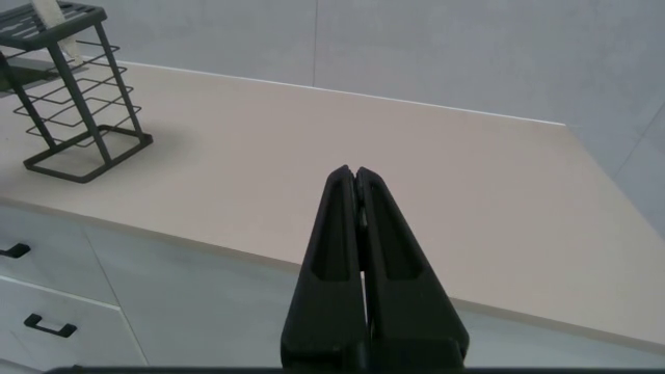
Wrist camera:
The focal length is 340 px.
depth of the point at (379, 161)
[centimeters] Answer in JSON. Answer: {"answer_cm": 57.3}
